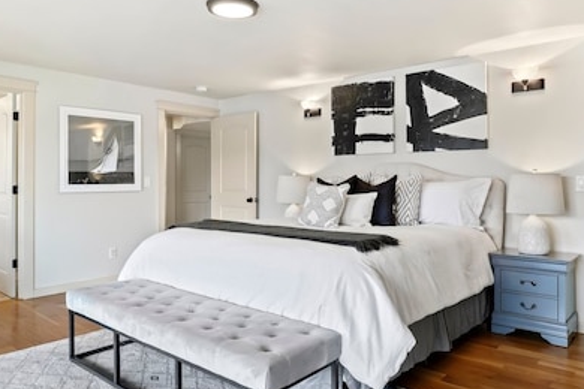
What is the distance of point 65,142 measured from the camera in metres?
4.87

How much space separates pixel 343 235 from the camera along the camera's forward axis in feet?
9.51

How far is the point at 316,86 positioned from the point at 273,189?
53.9 inches

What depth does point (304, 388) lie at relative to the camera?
2.40 metres

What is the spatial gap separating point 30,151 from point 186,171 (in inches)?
137

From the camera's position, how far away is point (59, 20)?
3211 mm

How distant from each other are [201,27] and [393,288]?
2.26m

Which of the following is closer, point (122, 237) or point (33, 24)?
point (33, 24)

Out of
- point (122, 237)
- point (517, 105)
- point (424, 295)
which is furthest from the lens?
point (122, 237)

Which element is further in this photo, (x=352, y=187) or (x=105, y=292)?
(x=352, y=187)

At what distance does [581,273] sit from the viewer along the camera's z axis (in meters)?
3.42

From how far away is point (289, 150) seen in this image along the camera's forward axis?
5495mm

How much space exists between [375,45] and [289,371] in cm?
276

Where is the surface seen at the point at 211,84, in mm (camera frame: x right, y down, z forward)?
(-901, -1261, 5262)

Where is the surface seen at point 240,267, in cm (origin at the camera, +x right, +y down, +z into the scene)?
(-29, 41, 269)

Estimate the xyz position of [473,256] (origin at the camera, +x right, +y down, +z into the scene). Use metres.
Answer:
(1.31, 0.44, 3.26)

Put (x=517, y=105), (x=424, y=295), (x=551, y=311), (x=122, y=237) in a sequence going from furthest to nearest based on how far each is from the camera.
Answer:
(x=122, y=237), (x=517, y=105), (x=551, y=311), (x=424, y=295)

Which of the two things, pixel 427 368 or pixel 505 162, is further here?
pixel 505 162

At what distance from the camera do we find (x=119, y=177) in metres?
5.32

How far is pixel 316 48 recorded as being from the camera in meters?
3.82

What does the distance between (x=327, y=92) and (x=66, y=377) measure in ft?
11.9

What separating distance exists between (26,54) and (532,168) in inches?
175

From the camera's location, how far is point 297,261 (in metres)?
2.49
